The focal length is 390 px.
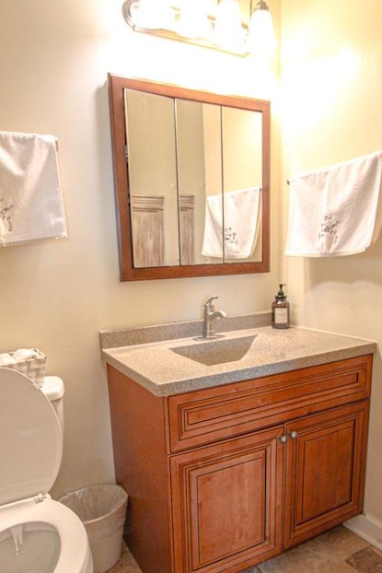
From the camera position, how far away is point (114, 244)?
1660 mm

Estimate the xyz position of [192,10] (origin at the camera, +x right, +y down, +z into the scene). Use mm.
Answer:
(2, -1058, 1664)

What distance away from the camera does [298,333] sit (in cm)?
189

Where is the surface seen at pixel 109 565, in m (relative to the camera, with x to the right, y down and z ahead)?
(-0.34, 1.15, 1.49)

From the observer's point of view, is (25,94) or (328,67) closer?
(25,94)

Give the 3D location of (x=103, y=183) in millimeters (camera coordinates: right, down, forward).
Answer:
(-358, -406, 1635)

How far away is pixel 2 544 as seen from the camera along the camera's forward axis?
3.76 ft

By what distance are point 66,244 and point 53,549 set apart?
110 centimetres

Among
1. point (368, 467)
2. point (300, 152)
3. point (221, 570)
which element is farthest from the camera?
point (300, 152)

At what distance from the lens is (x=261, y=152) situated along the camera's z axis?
1999 millimetres

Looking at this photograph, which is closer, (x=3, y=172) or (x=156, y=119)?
(x=3, y=172)

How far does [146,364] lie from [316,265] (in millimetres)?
985

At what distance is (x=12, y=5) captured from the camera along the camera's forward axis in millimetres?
1480

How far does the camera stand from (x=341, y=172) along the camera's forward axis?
5.47 feet

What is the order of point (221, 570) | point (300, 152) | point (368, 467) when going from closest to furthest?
point (221, 570) < point (368, 467) < point (300, 152)

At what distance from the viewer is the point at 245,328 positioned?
6.48 feet

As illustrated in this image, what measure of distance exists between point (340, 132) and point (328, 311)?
2.52 ft

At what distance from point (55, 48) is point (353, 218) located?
1.30 metres

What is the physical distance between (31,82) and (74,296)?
0.79 meters

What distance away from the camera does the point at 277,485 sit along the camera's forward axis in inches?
55.5

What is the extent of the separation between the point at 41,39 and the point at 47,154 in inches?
17.0

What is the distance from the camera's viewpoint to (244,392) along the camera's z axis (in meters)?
1.31
